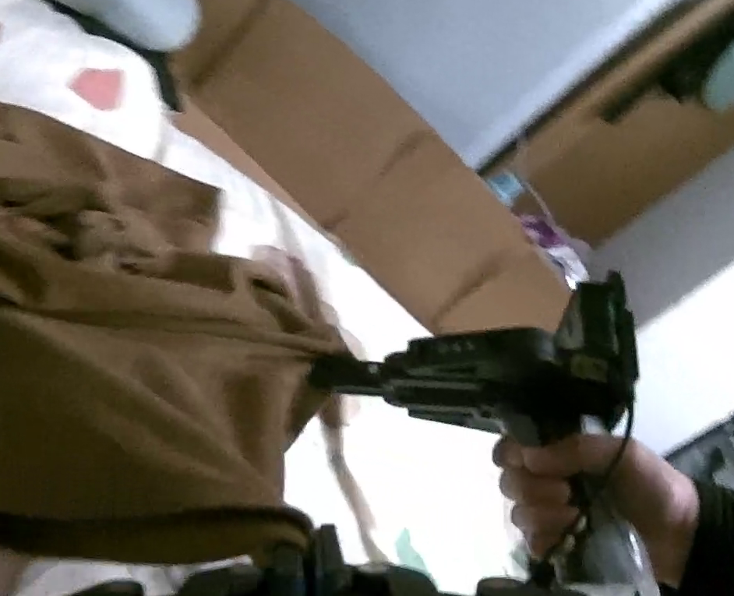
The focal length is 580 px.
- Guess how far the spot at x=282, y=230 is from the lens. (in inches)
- I'd say 29.1in.
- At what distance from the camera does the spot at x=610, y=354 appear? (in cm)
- 35.0cm.
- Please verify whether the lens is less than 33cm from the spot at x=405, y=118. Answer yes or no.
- no
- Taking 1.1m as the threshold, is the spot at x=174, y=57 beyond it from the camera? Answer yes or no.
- no
